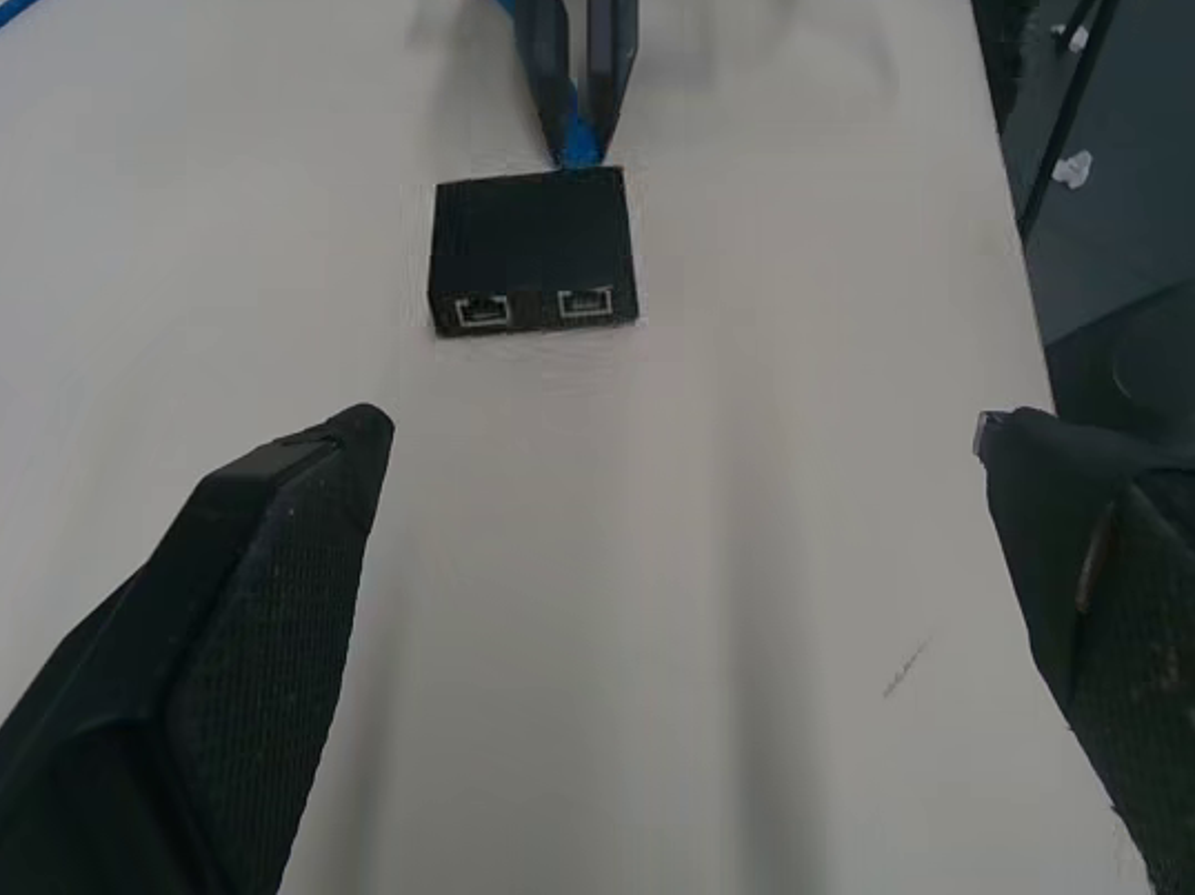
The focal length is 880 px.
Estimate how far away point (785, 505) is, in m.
0.214
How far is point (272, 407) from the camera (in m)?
0.226
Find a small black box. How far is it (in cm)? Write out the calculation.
Position in the image: (531, 252)
Edge pixels: (432, 263), (629, 243)
Span in pixels = √((629 − 432)² + (263 − 243)²) = 198 px
Physical span ≈ 5.5 cm
Distance from the camera = focal length × physical span / span in pixels = 880 × 5.5 / 198 = 24.4 cm
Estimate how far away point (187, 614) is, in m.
0.062
